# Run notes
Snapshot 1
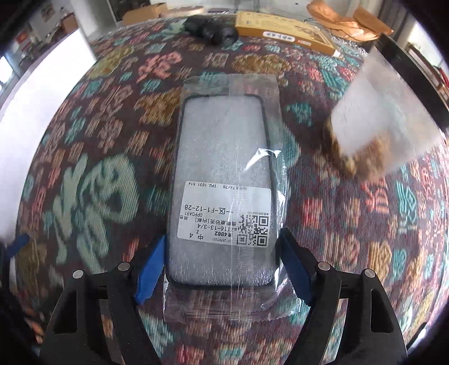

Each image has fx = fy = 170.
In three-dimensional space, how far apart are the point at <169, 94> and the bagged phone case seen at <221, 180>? My estimate is 0.123 meters.
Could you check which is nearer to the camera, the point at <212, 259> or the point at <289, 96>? The point at <212, 259> is closer to the camera.
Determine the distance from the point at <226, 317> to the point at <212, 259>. Around 0.054 meters.
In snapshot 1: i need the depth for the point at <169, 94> Estimated at 0.163 meters.
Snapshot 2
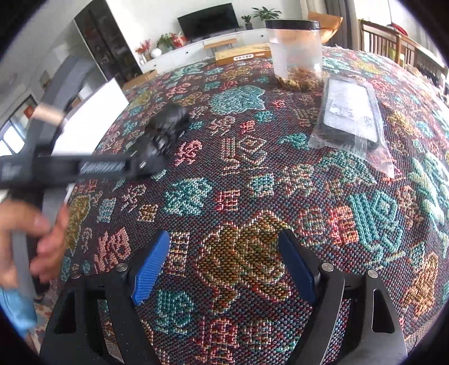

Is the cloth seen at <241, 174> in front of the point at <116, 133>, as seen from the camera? yes
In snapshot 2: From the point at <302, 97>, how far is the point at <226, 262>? ~0.235 meters
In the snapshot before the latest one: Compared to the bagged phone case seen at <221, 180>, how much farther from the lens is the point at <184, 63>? It's 0.073 meters farther away.
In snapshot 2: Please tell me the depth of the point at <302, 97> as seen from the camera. Around 0.208 meters.
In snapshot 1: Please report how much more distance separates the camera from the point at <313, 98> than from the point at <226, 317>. Something like 0.059 meters.
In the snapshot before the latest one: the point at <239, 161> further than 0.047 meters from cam yes
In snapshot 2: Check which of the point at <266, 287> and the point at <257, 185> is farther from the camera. The point at <257, 185> lies farther out.
